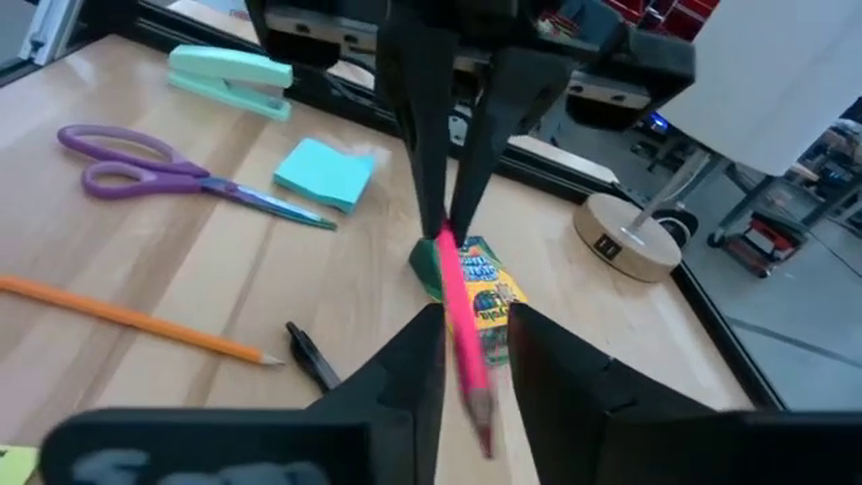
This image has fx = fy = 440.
Viewing the camera frame through a mirror by mistake, on which side of the gripper would the pale green stapler seem to be, right or left?
[A] right [B] left
=> A
If the gripper must move away from the pale green stapler, should it shift right or left in this view?
[A] right [B] left
=> A
